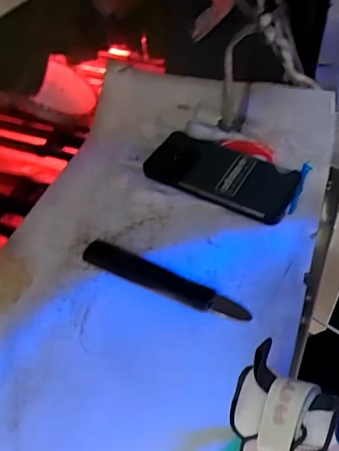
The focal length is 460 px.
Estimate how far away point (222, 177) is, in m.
0.498
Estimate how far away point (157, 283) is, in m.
0.417
